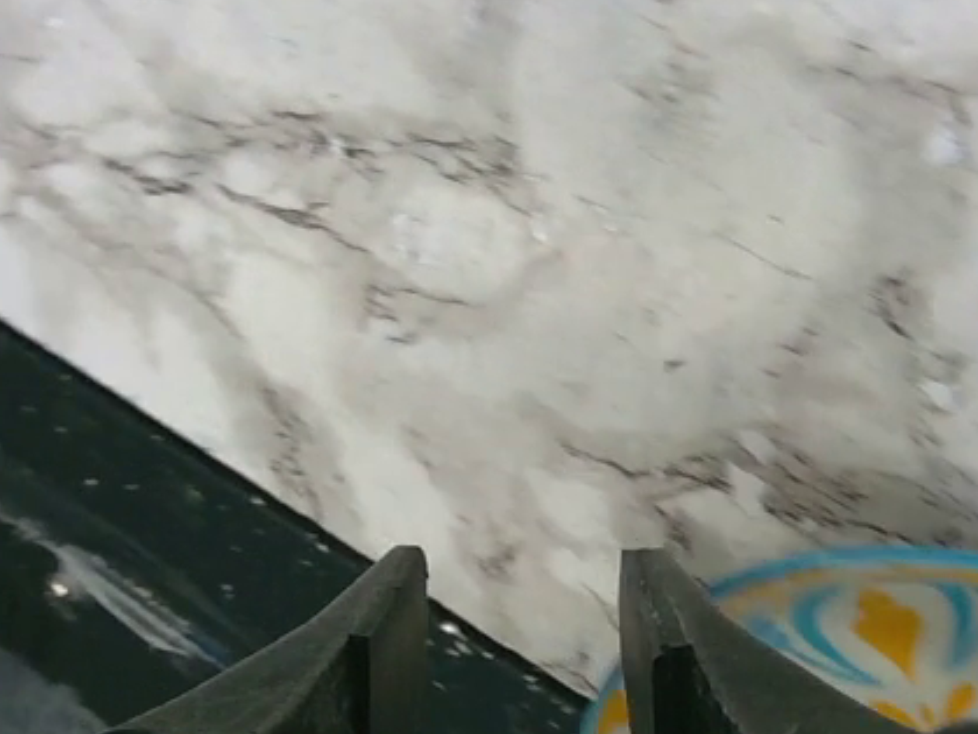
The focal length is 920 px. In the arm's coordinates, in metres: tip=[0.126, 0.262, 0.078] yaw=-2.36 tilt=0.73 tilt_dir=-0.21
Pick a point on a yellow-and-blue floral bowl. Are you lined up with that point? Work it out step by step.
Yellow-and-blue floral bowl: at (930, 634)
Where the gripper would land if it went straight down: (660, 456)
Gap right in the picture ~ 0.060 m
Gap up in the picture ~ -0.027 m
Picture right, in the arm's axes = (cos(yaw), sin(yaw)) = (cos(-2.36), sin(-2.36)) = (-0.710, -0.704)
Picture up, in the arm's axes = (-sin(yaw), cos(yaw)) = (0.704, -0.710)
Move = gap right * picture right + gap up * picture up = 0.060 * (-0.710, -0.704) + (-0.027) * (0.704, -0.710) = (-0.062, -0.023) m
Target = tip + move = (0.126, 0.262) + (-0.062, -0.023) = (0.064, 0.239) m
Distance to move = sqrt((-0.062)**2 + (-0.023)**2) = 0.066 m
Lined up (within 0.02 m)? 0.066 >= 0.02, so no
